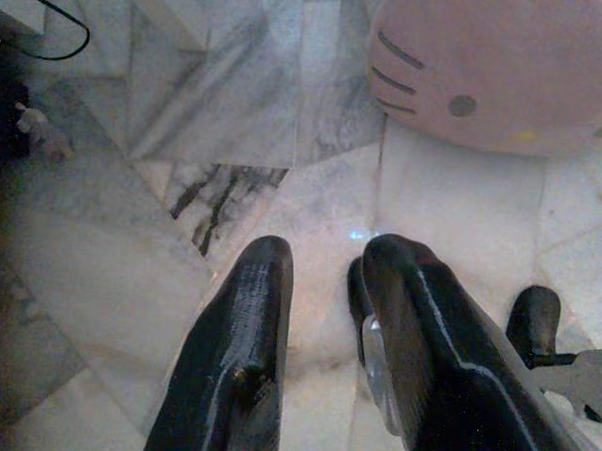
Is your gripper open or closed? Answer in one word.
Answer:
Open
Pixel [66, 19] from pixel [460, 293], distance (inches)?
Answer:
33.0
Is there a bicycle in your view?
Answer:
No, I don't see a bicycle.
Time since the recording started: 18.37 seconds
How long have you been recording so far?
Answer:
I have been recording for 18.37 seconds.
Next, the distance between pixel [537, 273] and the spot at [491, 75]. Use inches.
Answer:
14.4
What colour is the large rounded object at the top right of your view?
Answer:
Pale pink
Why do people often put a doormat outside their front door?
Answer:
People use a doormat to wipe dirt off their shoes before going inside.
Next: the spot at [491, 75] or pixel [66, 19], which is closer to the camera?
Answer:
spot at [491, 75]
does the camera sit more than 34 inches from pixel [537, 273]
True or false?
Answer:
false
